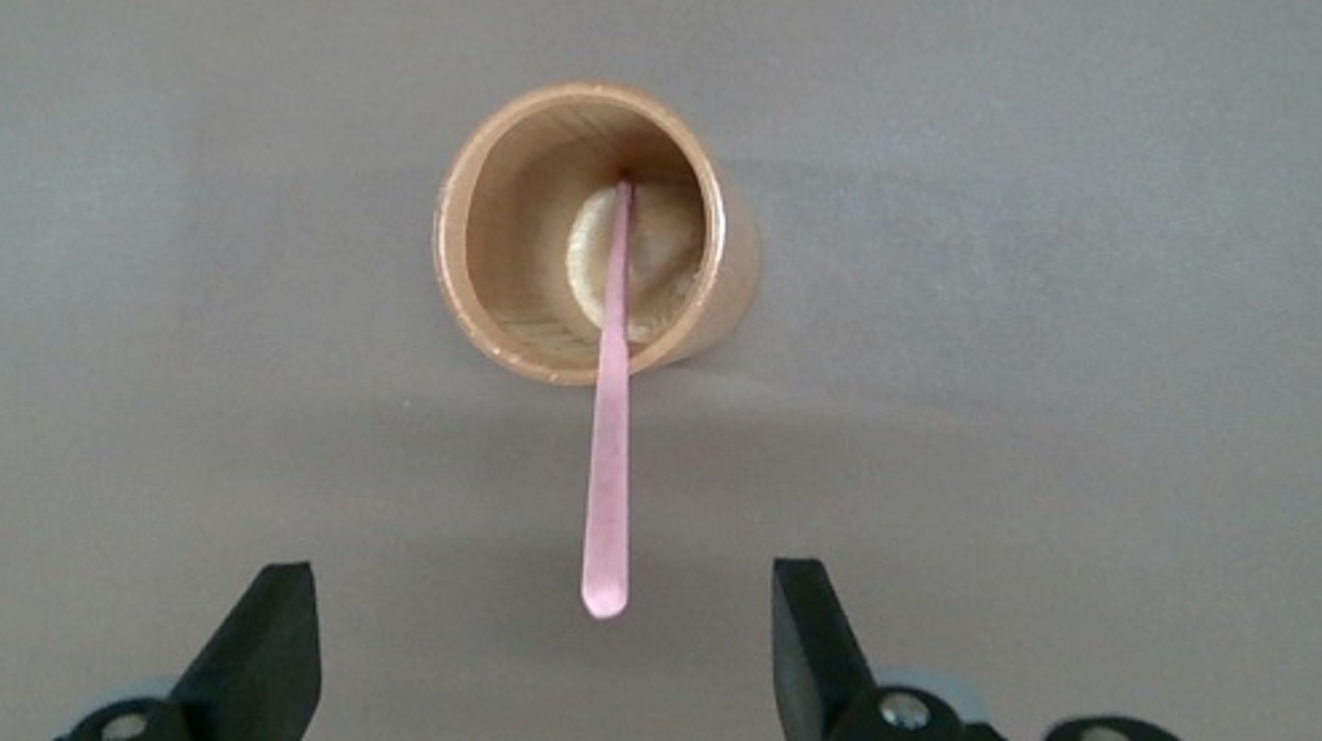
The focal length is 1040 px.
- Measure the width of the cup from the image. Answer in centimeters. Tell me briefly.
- 8.2 cm, roughly.
